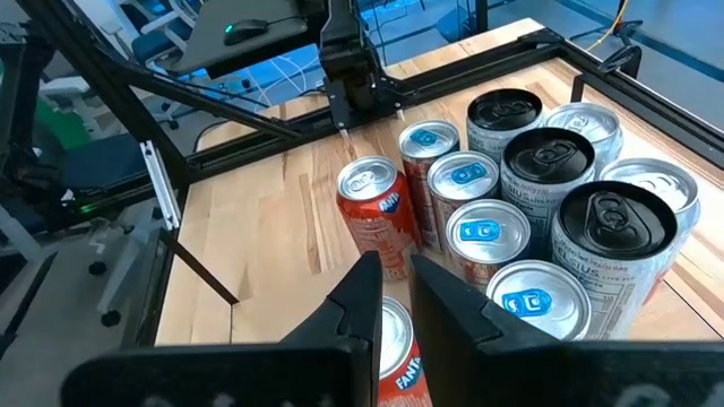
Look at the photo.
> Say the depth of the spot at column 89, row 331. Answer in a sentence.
Judging by eye, the spot at column 89, row 331 is 1.64 metres from the camera.
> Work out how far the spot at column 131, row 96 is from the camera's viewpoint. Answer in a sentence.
Looking through the camera, the spot at column 131, row 96 is about 0.57 metres away.
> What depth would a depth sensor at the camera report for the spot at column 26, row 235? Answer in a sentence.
The z-distance from the camera to the spot at column 26, row 235 is 1.30 metres.
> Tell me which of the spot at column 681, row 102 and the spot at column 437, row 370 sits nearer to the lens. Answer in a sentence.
For the spot at column 681, row 102 versus the spot at column 437, row 370, closer to the camera is the spot at column 437, row 370.
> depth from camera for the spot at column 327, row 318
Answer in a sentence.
The camera sees the spot at column 327, row 318 at a depth of 0.07 metres.
